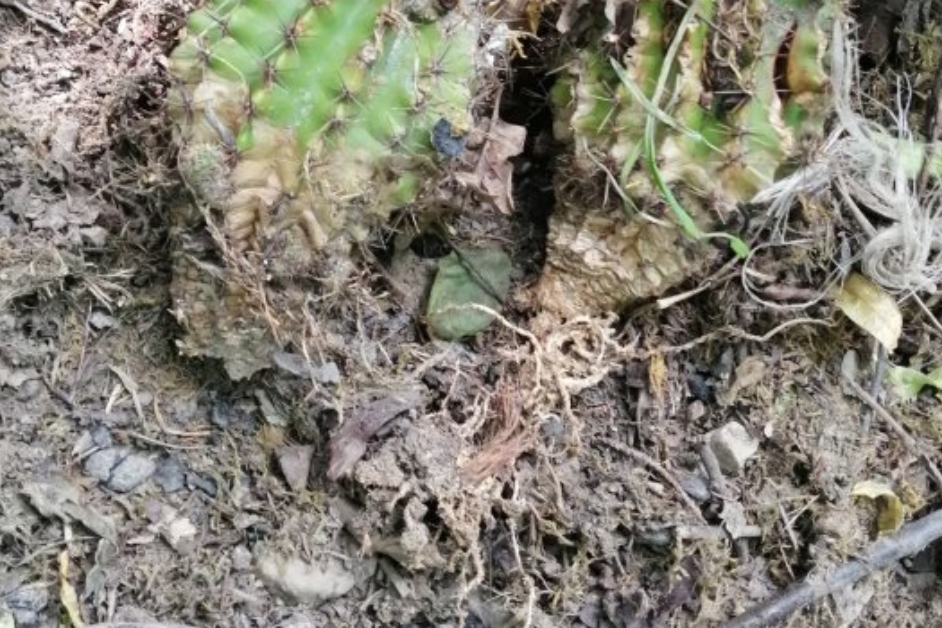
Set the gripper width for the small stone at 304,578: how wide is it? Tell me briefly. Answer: Looks like 0.011 meters.
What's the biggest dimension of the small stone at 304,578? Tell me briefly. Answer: About 0.026 meters.
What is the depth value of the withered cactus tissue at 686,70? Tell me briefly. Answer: Close to 0.428 meters.
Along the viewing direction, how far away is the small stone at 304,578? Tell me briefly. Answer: About 0.435 meters.
